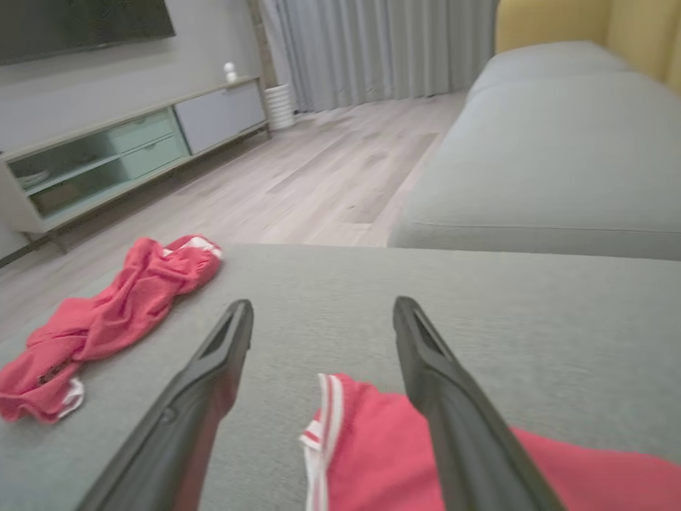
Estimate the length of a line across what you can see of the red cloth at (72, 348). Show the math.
True size ≈ 28.6 cm
Endpoints: (0, 415), (195, 236)
Size in pixels = √((195 - 0)² + (415 - 236)²) = 265 px
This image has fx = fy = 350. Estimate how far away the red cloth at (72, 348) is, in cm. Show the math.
Distance = focal length · true size / size in pixels = 350 · 28.6 / 265 = 37.8 cm
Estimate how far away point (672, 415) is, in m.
0.20
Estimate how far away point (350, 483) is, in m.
0.18
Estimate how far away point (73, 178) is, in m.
1.89
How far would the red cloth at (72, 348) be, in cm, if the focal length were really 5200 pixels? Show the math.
Distance = focal length · true size / size in pixels = 5200 · 28.6 / 265 = 561.2 cm
